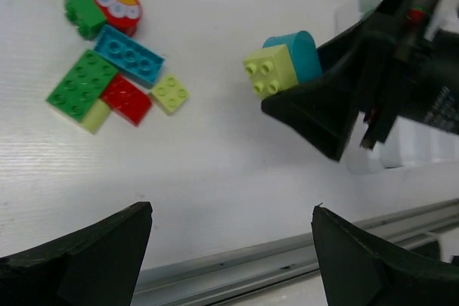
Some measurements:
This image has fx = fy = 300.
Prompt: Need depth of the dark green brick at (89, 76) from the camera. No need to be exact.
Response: About 27 cm.

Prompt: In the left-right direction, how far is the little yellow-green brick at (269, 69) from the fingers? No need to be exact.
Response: Right: 3 cm.

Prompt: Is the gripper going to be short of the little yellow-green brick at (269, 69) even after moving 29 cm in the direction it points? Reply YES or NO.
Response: NO.

